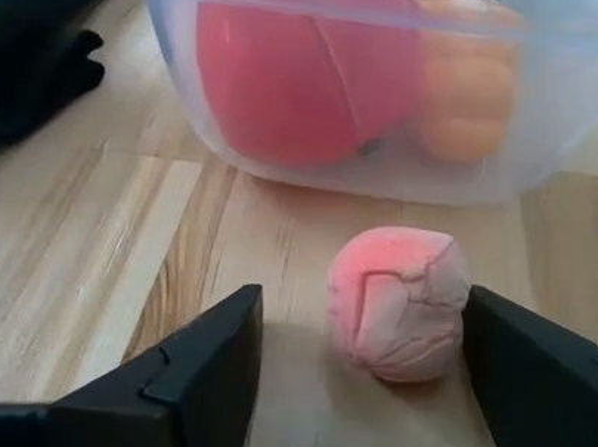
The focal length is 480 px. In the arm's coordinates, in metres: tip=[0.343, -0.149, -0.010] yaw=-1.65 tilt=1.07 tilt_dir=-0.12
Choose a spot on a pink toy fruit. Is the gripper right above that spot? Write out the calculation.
Pink toy fruit: at (400, 286)
Where the gripper would land: (370, 310)
Error right in the image ≈ 0.003 m
Error up in the image ≈ -0.009 m (as if seen from straight overhead; perspective puts the point's pixel above the landing spot)
Image right, in the arm's axes = (cos(yaw), sin(yaw)) = (cos(-1.65), sin(-1.65)) = (-0.079, -0.997)
Image up, in the arm's axes = (-sin(yaw), cos(yaw)) = (0.997, -0.079)
Move = error right × image right + error up × image up = 0.003 × (-0.079, -0.997) + (-0.009) × (0.997, -0.079) = (-0.009, -0.002) m
Target = tip + move = (0.343, -0.149) + (-0.009, -0.002) = (0.334, -0.151) m
Length of the move = √((-0.009)² + (-0.002)²) = 0.009 m
Lined up (within 0.02 m)? 0.009 < 0.02, so yes
